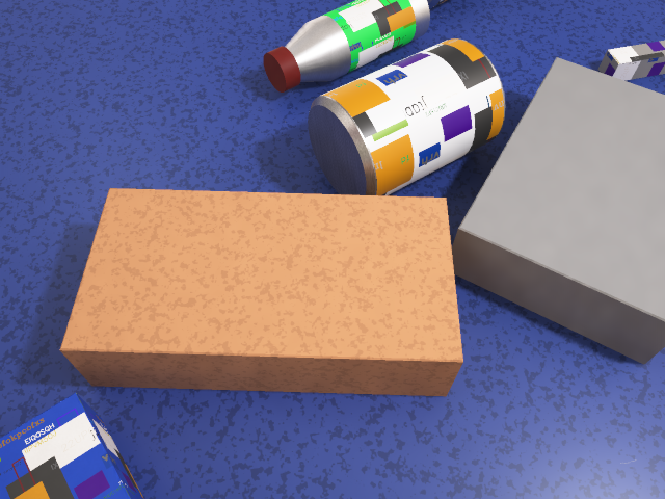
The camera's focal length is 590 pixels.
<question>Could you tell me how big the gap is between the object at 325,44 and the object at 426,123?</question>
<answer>Approximately 1.8 inches</answer>
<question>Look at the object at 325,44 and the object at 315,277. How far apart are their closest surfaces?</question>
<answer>Approximately 4.7 inches</answer>
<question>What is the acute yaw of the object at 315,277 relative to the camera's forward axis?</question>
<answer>Approximately 90 degrees</answer>
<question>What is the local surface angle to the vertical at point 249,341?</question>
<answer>Approximately 90 degrees</answer>
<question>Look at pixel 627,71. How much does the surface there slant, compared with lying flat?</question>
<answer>Approximately 90 degrees</answer>
